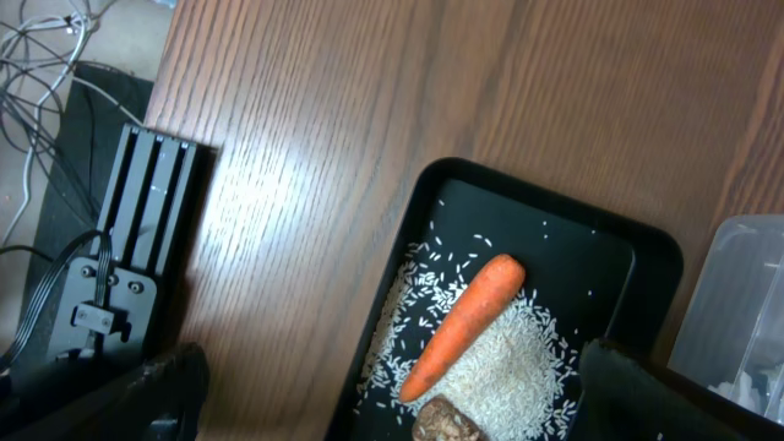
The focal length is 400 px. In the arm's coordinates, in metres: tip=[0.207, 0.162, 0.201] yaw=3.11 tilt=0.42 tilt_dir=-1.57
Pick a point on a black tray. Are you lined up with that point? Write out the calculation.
Black tray: pixel (586, 250)
Spot straight below the gripper: (397, 258)
Offset right in the image ≈ 0.141 m
Offset up in the image ≈ 0.005 m
Image right, in the arm's axes = (cos(yaw), sin(yaw)) = (cos(3.11), sin(3.11)) = (-1.000, 0.032)
Image up, in the arm's axes = (-sin(yaw), cos(yaw)) = (-0.032, -1.000)
Move = offset right · image right + offset up · image up = 0.141 · (-1.000, 0.032) + 0.005 · (-0.032, -1.000) = (-0.141, 0.000) m
New position = tip + move = (0.207, 0.162) + (-0.141, 0.000) = (0.066, 0.162) m
Length of the move = √((-0.141)² + 0.000²) = 0.141 m
Lined up (within 0.02 m)? 0.141 ≥ 0.02, so no
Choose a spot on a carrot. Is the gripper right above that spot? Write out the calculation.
Carrot: pixel (494, 287)
Spot straight below the gripper: (397, 258)
Offset right in the image ≈ 0.068 m
Offset up in the image ≈ -0.018 m
Image right, in the arm's axes = (cos(yaw), sin(yaw)) = (cos(3.11), sin(3.11)) = (-1.000, 0.032)
Image up, in the arm's axes = (-sin(yaw), cos(yaw)) = (-0.032, -1.000)
Move = offset right · image right + offset up · image up = 0.068 · (-1.000, 0.032) + (-0.018) · (-0.032, -1.000) = (-0.067, 0.020) m
New position = tip + move = (0.207, 0.162) + (-0.067, 0.020) = (0.140, 0.182) m
Length of the move = √((-0.067)² + 0.020²) = 0.070 m
Lined up (within 0.02 m)? 0.070 ≥ 0.02, so no
